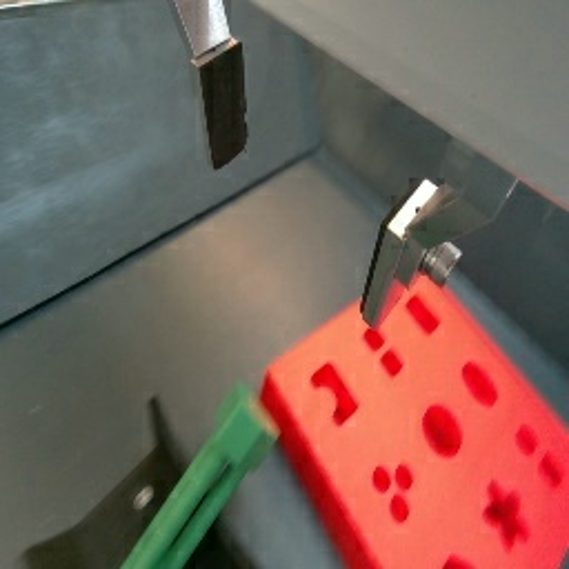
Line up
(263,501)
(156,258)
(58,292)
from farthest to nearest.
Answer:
1. (156,258)
2. (58,292)
3. (263,501)

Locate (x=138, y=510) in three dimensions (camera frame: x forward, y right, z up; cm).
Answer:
(27.5, -11.1, -13.5)

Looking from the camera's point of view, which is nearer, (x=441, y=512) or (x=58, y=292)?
(x=441, y=512)

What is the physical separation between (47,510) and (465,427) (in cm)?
35.9

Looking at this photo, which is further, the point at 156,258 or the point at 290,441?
the point at 156,258

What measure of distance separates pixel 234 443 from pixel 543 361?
0.442m

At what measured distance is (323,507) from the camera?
29.3cm

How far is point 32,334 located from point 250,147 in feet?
1.056

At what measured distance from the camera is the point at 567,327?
1.408ft

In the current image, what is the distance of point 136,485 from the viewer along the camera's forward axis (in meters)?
0.284

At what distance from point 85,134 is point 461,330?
1.448 ft

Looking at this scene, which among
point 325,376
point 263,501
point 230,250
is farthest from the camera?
point 230,250

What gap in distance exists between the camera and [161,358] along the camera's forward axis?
0.350 m

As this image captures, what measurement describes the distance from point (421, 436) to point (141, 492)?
0.240 metres

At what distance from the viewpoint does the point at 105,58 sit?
0.389 m

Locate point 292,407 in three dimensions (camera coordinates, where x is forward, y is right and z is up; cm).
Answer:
(29.6, 1.2, -7.9)

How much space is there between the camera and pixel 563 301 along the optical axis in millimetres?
426

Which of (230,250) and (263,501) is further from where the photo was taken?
(230,250)

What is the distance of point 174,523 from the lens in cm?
21.4

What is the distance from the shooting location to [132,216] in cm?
40.2

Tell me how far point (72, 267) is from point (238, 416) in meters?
0.258

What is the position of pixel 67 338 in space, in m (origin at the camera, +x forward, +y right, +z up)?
(0.341, -0.209, -0.041)

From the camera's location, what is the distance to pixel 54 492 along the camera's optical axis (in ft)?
0.905
